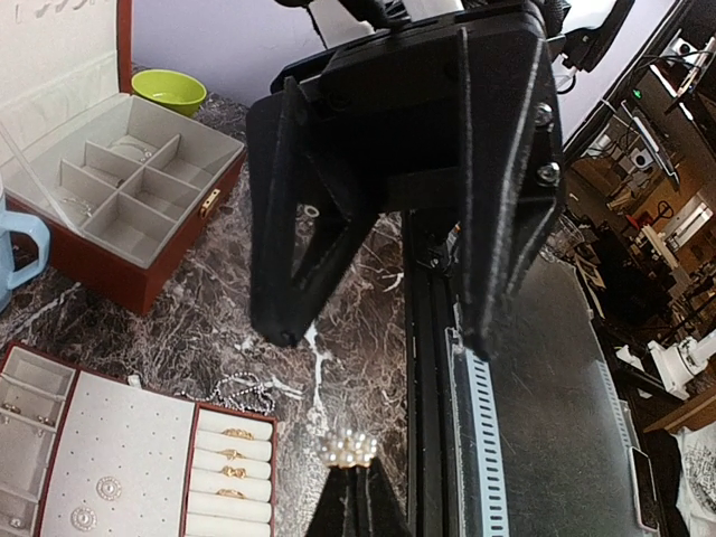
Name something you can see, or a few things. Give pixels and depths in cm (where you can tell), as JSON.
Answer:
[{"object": "fine chain", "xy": [244, 392]}, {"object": "open red-brown box", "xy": [186, 228], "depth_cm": 32.5}, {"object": "blue mug", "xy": [20, 252], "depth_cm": 26.1}, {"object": "green bowl", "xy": [168, 87], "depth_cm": 49.7}]

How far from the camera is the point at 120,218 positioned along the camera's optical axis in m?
0.336

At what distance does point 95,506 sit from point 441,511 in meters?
0.283

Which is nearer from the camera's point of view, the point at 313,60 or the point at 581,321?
the point at 313,60

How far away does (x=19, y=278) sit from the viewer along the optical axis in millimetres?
212

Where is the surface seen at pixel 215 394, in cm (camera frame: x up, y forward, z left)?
(-9.9, 28.3, 10.6)

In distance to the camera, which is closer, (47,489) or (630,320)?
(47,489)

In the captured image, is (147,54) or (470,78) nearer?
(470,78)

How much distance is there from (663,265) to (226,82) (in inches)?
156.66

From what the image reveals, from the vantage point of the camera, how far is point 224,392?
0.288 meters

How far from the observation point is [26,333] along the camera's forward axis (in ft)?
0.741

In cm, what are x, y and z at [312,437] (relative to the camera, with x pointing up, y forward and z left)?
(-13.9, 29.8, 2.9)

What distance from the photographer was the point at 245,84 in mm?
674

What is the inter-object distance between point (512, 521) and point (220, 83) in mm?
840

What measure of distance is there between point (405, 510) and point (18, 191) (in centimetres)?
42.1

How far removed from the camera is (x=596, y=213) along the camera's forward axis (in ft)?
11.315

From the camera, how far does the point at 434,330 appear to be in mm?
462

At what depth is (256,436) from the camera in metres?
0.256
